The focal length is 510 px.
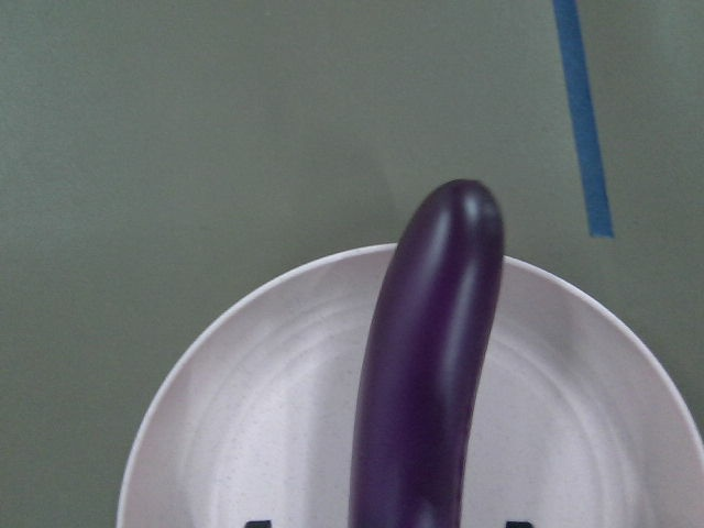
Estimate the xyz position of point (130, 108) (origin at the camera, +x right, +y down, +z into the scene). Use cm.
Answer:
(-10.1, -7.3, 23.4)

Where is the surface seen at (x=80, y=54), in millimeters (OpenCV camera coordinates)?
(-127, -99, 238)

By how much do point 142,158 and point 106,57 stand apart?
2.07 inches

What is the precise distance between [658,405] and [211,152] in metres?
0.210

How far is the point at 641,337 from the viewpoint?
8.23 inches

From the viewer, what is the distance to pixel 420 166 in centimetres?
22.4

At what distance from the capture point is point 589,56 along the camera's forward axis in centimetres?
22.5

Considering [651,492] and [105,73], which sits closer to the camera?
[651,492]

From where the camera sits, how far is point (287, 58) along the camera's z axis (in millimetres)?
231

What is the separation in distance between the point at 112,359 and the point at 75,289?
37 millimetres

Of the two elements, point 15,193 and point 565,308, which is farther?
point 15,193

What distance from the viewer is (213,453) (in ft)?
0.700

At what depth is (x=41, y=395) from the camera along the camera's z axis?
225 millimetres

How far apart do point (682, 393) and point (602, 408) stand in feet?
0.113

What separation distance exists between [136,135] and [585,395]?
0.224 m

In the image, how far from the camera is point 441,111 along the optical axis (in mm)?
224

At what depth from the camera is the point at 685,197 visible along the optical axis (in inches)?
8.41

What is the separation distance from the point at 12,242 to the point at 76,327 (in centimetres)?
5.0

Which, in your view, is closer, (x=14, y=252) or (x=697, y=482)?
(x=697, y=482)

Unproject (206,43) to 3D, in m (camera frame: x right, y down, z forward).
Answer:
(-0.067, -0.102, 0.234)

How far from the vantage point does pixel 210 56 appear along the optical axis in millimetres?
233
